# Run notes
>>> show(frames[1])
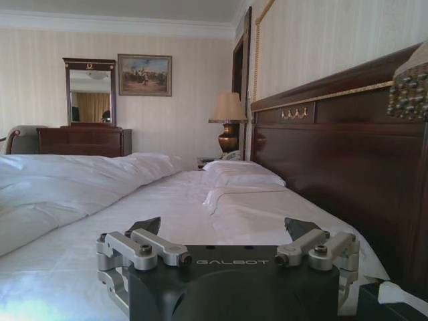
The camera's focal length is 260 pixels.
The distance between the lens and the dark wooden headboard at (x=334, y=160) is 1.0 meters.
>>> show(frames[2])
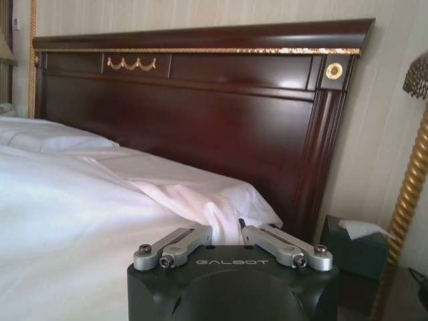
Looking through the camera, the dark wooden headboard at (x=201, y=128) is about 1.0 meters away.
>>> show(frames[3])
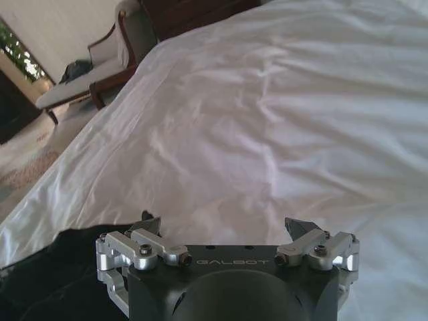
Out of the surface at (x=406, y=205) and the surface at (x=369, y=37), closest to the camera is the surface at (x=406, y=205).
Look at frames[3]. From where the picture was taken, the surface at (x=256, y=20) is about 1.1 meters away.
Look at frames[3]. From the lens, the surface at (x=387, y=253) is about 0.3 meters away.
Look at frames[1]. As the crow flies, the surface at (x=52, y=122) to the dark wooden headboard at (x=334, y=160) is 4.2 meters.
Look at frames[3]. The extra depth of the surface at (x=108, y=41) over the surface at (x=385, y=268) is 3.2 meters.
